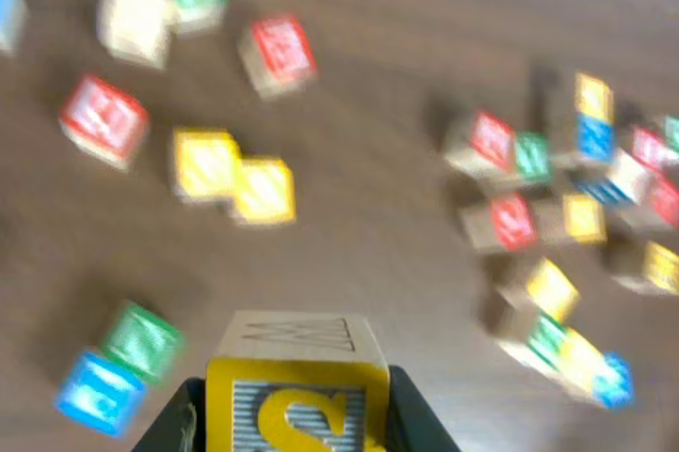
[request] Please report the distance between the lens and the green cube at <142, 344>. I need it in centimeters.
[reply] 24.1 cm from the camera.
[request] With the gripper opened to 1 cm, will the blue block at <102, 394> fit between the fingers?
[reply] No
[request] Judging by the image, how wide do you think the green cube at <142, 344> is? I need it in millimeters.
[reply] Somewhere near 34 mm.
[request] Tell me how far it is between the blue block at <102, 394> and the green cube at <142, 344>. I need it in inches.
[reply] 1.2 in or so.
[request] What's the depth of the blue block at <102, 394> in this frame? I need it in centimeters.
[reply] Roughly 23.3 cm from the viewpoint.
